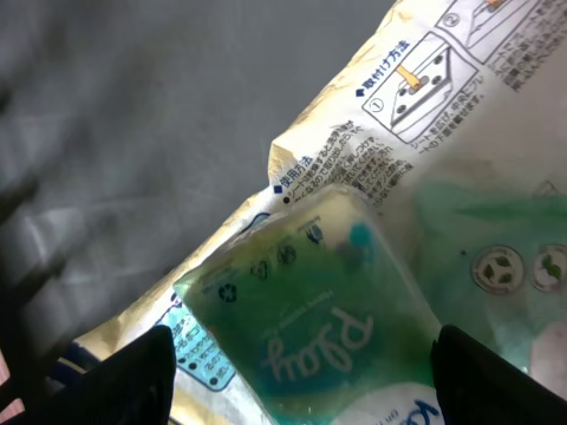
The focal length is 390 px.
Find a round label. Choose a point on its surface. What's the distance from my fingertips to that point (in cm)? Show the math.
Where the fingertips would meet: at (296, 348), depth ≈ 9.5 cm
Round label: at (499, 269), depth ≈ 11.2 cm
Ahead = object depth − fingertip depth = 11.2 − 9.5 = 1.7 cm
Right of the fingertips ≈ 5.9 cm
Down from the fingertips ≈ -1.7 cm
Distance = √(ahead² + right² + down²) = √(1.7² + 5.9² + (-1.7)²) = 6.4 cm
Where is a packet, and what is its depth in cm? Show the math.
Location: (304, 299)
Edge pixels: (249, 383), (415, 284)
Size in pixels = √((415 − 249)² + (383 − 284)²) = 193 px
Actual size ≈ 4.8 cm
Depth = focal length × actual size ÷ size in pixels = 390 × 4.8 ÷ 193 = 9.7 cm
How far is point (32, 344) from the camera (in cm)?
16.7
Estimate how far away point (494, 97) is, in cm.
11.7
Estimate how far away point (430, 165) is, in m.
0.12
